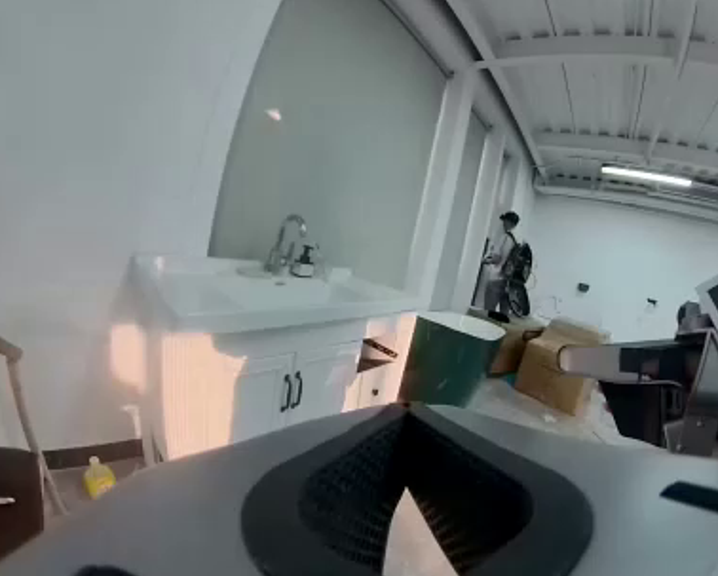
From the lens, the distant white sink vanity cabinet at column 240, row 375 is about 70.8 cm away.
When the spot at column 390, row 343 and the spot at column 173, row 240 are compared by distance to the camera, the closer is the spot at column 173, row 240.
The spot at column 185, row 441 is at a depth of 64.3 cm.
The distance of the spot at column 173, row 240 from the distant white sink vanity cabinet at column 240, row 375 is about 55.3 cm.
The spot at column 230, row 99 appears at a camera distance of 90.5 cm.
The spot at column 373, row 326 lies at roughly 107.6 cm from the camera.
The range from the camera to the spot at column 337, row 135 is 150.7 cm.
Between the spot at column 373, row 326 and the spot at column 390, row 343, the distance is 28.6 cm.
